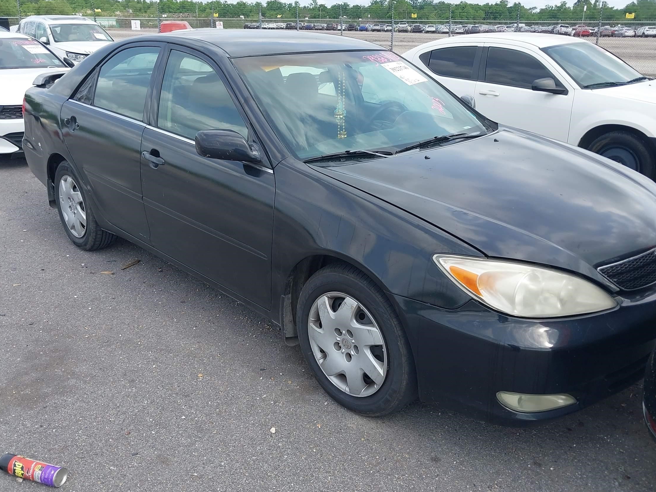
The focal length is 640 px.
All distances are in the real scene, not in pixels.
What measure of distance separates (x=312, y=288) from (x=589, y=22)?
18847mm

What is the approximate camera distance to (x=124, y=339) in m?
3.81

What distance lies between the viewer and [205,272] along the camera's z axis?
372 centimetres

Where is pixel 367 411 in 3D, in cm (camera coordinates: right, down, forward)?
(19, 77, 295)

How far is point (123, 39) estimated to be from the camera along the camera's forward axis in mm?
4465

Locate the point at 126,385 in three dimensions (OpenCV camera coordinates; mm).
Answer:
(-1051, 728, 3330)

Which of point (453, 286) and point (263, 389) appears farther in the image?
point (263, 389)

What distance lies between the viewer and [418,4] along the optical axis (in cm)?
2867

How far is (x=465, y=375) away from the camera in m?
2.50

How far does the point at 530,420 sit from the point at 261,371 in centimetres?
151

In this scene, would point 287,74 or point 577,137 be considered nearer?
point 287,74

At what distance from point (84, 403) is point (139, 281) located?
5.08 feet

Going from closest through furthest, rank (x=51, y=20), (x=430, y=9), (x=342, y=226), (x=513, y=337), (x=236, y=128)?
(x=513, y=337) → (x=342, y=226) → (x=236, y=128) → (x=51, y=20) → (x=430, y=9)

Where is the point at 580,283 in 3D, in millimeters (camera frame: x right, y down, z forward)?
(984, 144, 2459)

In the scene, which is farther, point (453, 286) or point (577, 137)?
point (577, 137)

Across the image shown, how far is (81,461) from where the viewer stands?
2759 millimetres

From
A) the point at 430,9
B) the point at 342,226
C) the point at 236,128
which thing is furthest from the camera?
the point at 430,9

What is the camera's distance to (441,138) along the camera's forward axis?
12.0 ft

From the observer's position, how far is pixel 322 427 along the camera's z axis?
9.72 ft

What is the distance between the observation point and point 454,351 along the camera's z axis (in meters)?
2.49

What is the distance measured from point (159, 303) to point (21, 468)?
1705 millimetres

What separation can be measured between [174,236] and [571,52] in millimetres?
5451

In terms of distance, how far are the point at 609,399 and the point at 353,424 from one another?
128cm
